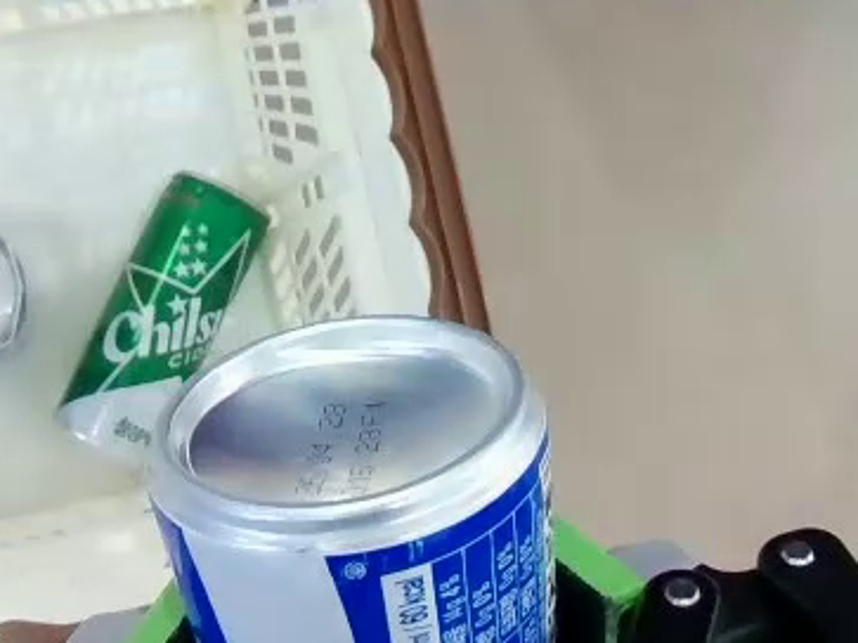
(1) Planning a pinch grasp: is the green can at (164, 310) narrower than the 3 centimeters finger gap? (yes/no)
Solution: no
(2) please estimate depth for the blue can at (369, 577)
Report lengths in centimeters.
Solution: 8.6 centimeters
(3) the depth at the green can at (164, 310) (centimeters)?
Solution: 37.1 centimeters
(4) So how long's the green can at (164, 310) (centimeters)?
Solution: 12.7 centimeters
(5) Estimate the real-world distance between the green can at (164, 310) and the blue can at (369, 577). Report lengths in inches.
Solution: 11.7 inches
